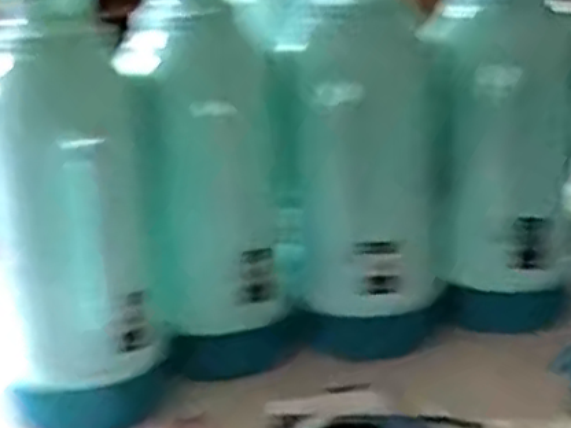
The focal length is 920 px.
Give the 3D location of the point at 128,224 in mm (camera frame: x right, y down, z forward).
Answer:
(-149, 10, 867)

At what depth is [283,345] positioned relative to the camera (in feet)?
3.284

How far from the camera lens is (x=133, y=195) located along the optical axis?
84.9 centimetres

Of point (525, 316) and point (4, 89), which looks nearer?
point (4, 89)

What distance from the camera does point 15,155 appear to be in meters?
0.771

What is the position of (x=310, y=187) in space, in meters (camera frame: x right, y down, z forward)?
(0.028, -0.029, 1.017)

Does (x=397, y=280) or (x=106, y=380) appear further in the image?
(x=397, y=280)

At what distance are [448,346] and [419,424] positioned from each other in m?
0.170

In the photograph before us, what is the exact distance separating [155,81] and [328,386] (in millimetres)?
356

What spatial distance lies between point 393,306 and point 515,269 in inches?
5.56

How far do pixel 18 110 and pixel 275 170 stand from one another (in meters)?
0.331

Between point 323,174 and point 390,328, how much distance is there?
0.178 metres

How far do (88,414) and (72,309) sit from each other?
0.108 meters

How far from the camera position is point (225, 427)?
0.826 m

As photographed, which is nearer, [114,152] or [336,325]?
[114,152]

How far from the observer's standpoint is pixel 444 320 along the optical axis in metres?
1.006

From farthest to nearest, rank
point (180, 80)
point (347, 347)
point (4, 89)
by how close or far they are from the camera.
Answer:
point (347, 347) > point (180, 80) > point (4, 89)

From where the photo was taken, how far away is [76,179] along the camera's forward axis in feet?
2.414

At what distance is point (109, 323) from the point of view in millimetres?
784

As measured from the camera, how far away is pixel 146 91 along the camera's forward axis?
2.757ft

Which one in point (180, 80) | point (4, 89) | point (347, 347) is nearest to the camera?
point (4, 89)

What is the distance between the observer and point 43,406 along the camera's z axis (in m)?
0.836

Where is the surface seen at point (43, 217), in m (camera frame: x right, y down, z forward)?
(-0.207, 0.003, 0.778)
